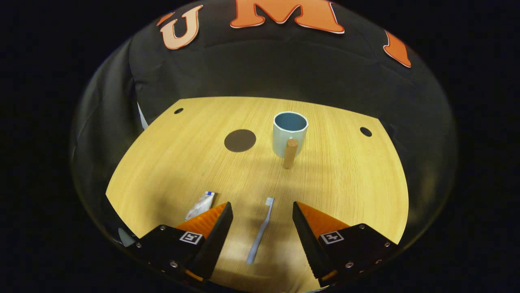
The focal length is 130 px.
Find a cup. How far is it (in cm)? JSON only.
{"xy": [289, 121], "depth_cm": 30.8}
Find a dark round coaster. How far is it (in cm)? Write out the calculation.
Position in the image: (241, 139)
Endpoints: (224, 140), (255, 140)
Apparent span = 255 - 224 = 31 px
True span ≈ 9.0 cm
Distance from the camera = focal length · true span / apparent span = 130 · 9.0 / 31 = 37.7 cm
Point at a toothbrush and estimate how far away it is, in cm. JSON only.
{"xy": [269, 200], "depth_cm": 23.8}
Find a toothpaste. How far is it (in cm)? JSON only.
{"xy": [203, 206], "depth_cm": 20.8}
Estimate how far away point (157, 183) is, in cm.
26.4
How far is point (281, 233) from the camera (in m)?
0.189
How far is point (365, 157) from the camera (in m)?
0.288
